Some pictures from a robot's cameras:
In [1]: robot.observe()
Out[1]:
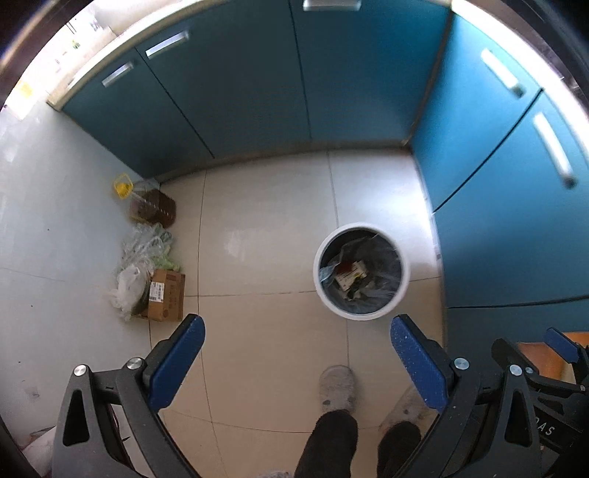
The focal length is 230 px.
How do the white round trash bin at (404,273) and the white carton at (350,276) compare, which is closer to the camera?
the white round trash bin

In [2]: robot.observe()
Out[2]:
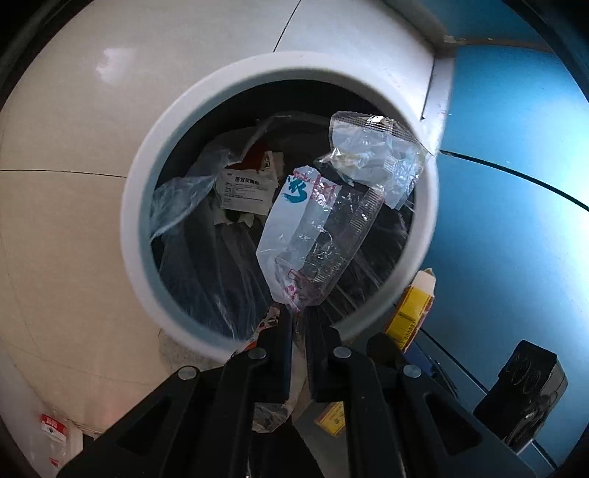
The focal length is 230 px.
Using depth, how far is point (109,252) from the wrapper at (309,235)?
39.9 centimetres

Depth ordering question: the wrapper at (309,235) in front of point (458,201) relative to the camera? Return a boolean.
true

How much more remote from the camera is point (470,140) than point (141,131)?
5.4 centimetres

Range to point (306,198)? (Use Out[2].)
11.1 centimetres

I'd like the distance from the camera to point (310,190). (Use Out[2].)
11.0 centimetres

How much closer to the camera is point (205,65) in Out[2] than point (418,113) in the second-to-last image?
38.7 centimetres

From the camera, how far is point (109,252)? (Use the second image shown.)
30.8 centimetres

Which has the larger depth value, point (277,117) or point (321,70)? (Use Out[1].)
point (277,117)

